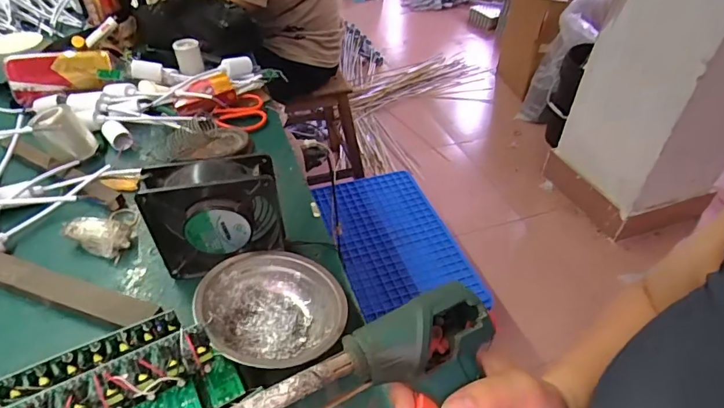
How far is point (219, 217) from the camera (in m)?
0.422
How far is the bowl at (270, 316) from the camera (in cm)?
41.0
